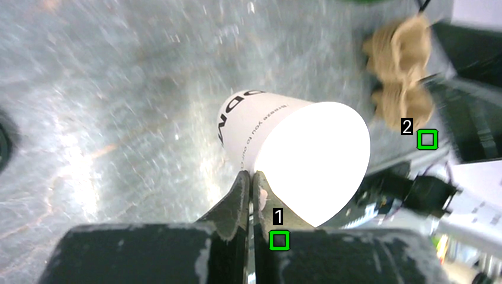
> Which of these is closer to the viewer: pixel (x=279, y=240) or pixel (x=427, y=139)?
Pixel (x=279, y=240).
